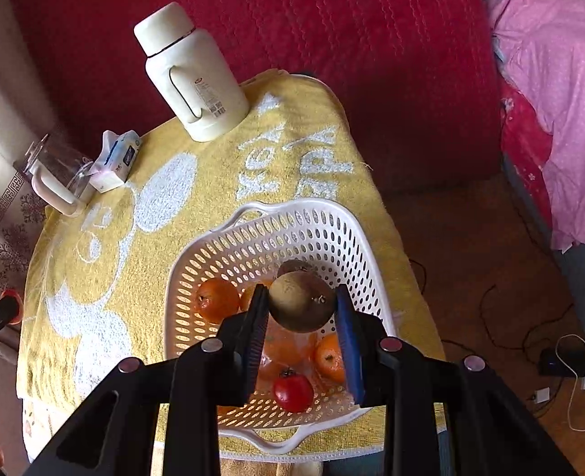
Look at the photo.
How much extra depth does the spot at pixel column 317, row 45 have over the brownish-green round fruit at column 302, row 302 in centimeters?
62.1 cm

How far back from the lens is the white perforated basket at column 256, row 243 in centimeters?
24.3 cm

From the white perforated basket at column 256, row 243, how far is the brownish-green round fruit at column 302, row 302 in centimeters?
13.8 cm

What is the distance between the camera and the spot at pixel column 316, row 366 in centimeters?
18.9 cm

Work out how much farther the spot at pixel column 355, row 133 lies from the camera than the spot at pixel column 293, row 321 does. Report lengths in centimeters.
81.2 cm

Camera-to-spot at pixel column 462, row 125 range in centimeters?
85.4 cm

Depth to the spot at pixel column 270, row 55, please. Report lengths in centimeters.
76.2 cm

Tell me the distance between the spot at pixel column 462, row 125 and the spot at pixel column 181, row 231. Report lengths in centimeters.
102.9 cm

